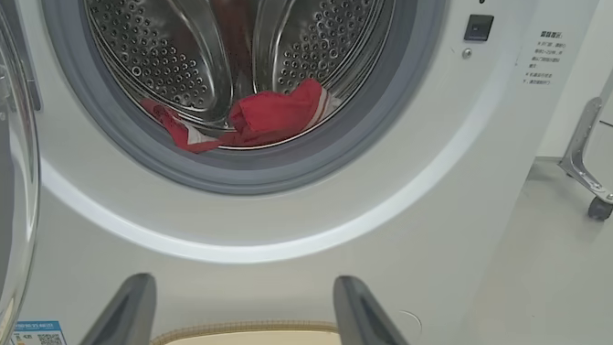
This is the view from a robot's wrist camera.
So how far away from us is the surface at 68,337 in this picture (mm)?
489 mm
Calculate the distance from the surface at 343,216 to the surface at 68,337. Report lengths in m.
0.360 m
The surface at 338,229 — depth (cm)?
47.7 cm
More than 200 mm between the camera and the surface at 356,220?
Yes
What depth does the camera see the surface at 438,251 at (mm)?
513 mm
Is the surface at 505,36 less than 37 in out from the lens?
Yes
